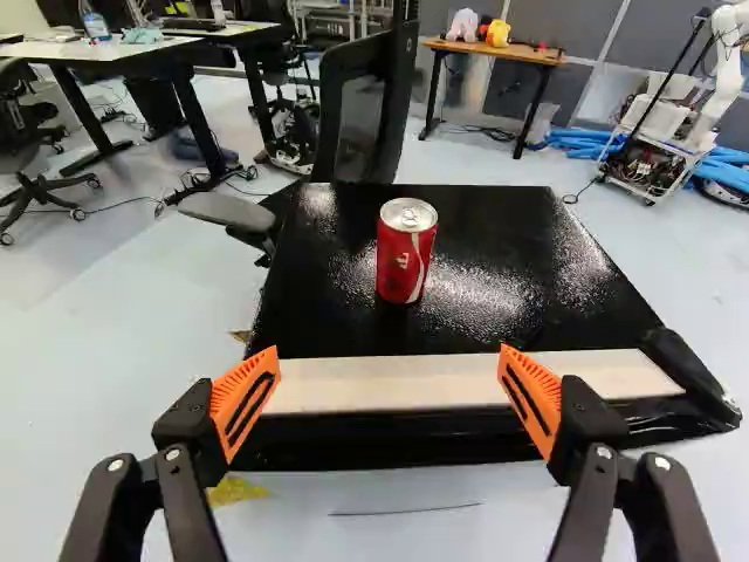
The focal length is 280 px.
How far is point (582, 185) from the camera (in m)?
2.248
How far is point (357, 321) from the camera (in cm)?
31.9
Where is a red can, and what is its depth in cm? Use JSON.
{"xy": [406, 227], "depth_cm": 26.5}
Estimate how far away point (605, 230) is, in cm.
186.0
